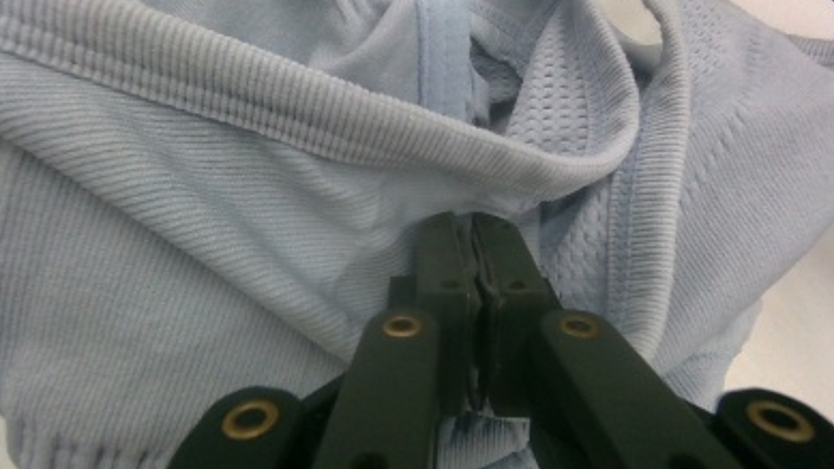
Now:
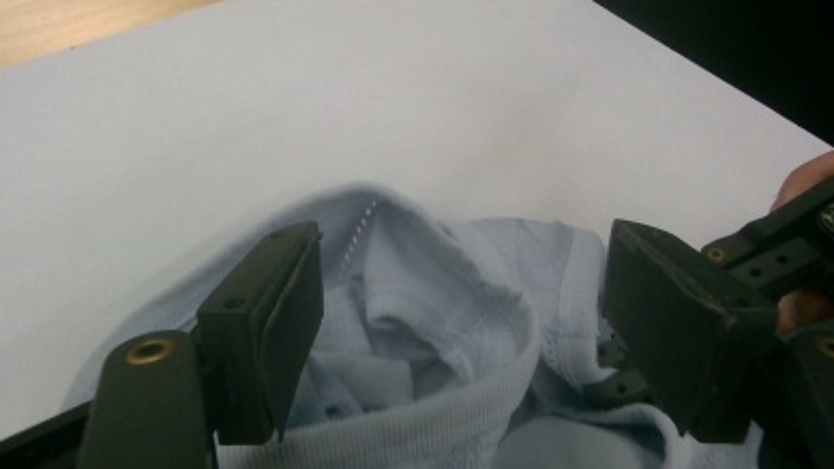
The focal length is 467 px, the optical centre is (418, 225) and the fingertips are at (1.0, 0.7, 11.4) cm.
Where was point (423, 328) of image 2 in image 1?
[494, 44]
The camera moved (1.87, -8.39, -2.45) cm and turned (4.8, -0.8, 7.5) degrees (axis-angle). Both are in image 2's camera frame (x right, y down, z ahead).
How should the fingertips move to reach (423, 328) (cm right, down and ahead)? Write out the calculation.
Match in image 1: (494, 44)
Lens distortion: small
With the camera's turn undone = (494, 44) rotated by (-4.8, 0.8, -7.5) degrees = (477, 79)
Disparity in y = 79 − 328 = -249 px
Pixels from centre = 79 − 225 = -146 px
Depth = (focal length × move down − pixels from centre × move ahead) ÷ disparity = (467 × (-8.39) − (-146) × (-2.45)) ÷ (-249) = (-3918.13 − 357.7) ÷ (-249) = -4275.83 ÷ (-249) = 17.2 cm
Right of the camera = (x − centre x) × depth ÷ focal length = (423 − 418) × 17.2 ÷ 467 = 0.2 cm
Down from the camera = (y − centre y) × depth ÷ focal length = (328 − 225) × 17.2 ÷ 467 = 3.8 cm
From the fingertips = (right, down, depth) − fingertips = (0.2, 3.8, 17.2) − (1.0, 0.7, 11.4) = (-0.8, 3.1, 5.8) cm
Would closing now pinch that exact spot? no
